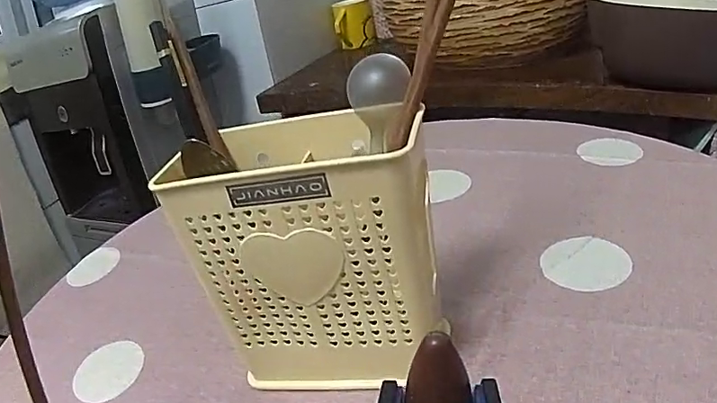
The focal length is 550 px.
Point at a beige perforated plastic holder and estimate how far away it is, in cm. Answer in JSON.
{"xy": [309, 246], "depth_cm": 27.8}
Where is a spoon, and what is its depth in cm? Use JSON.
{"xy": [379, 80], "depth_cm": 29.9}
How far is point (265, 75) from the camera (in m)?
1.026
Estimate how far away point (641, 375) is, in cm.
31.8
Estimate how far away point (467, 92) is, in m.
0.831
